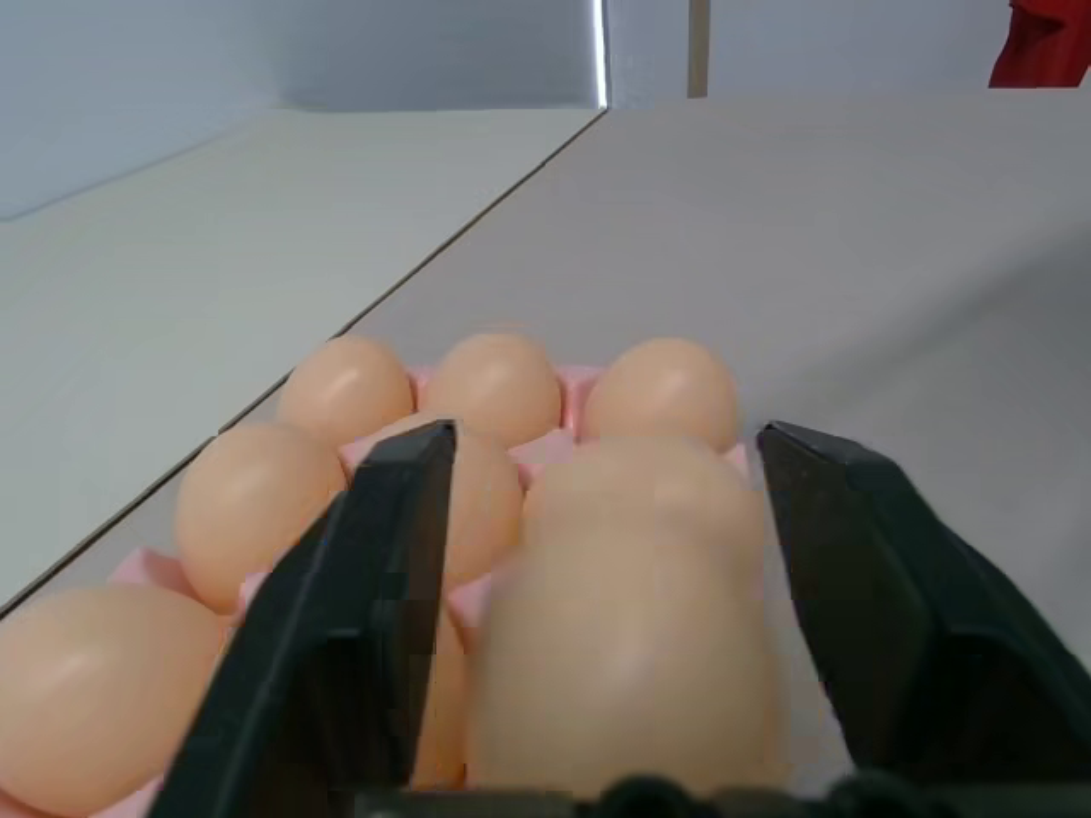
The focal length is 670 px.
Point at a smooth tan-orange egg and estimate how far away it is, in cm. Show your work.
Pixel: (669, 387)
Endpoints: (596, 385), (737, 399)
Size in pixels = sqrt((737 - 596)**2 + (399 - 385)**2) = 142 px
True size ~ 3.7 cm
Depth = focal length * true size / size in pixels = 670 * 3.7 / 142 = 17.5 cm
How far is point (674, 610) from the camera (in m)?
0.088
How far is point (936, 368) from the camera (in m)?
0.224
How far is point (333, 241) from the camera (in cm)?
39.2
